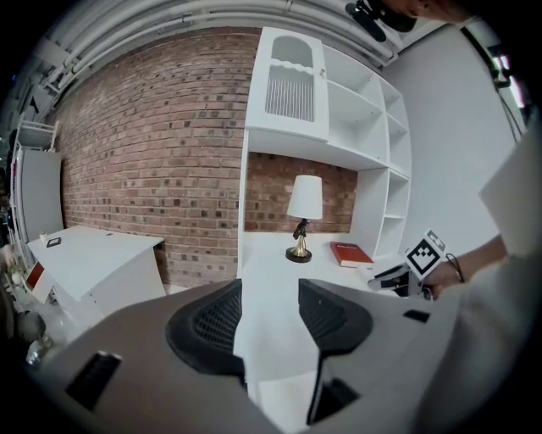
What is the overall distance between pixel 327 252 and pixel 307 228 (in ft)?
0.676

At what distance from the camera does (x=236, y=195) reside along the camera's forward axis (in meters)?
0.712

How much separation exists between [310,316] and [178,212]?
833mm

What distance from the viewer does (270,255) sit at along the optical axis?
1.977 feet

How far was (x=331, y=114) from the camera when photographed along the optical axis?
61.3 centimetres

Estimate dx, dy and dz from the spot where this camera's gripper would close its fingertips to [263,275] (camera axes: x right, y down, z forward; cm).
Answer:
(-3.0, 16.9, 33.6)

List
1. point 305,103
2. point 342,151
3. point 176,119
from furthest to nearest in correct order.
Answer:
point 176,119
point 342,151
point 305,103

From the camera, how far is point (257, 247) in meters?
0.674

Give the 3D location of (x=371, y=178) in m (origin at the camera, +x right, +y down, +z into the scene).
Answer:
(0.593, -0.217, 0.620)

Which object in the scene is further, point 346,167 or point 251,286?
point 346,167

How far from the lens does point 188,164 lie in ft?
2.077

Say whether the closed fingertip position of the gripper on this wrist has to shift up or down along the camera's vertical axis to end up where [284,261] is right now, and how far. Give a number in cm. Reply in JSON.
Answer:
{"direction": "down", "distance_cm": 15.5}

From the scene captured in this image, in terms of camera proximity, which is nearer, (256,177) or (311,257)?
(311,257)

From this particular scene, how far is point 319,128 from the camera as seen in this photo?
0.391 m

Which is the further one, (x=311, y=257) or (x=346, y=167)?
(x=346, y=167)

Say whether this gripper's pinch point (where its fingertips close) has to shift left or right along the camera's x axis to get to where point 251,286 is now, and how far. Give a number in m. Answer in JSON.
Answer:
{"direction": "left", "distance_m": 0.066}

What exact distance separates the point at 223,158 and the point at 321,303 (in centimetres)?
76.0

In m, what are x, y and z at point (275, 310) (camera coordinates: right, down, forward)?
(0.016, 0.255, 0.297)

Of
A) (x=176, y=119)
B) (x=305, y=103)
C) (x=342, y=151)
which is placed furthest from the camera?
(x=176, y=119)

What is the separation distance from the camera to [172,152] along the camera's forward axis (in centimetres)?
60.0

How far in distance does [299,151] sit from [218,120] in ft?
1.648

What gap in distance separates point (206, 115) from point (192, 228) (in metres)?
0.677

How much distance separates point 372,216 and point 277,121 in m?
0.687

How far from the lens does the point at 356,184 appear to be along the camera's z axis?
2.694 feet

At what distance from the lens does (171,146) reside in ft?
1.941

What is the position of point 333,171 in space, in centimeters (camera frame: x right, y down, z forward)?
(41.9, -29.0, 77.3)

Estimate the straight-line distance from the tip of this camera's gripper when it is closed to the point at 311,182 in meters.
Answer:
0.459
